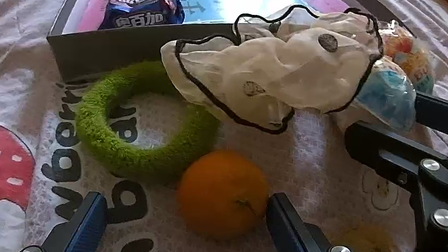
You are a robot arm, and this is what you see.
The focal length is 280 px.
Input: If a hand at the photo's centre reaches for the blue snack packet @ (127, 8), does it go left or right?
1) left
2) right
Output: 1) left
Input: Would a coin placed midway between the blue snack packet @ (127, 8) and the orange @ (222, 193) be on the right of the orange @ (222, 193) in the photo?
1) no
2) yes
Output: 1) no
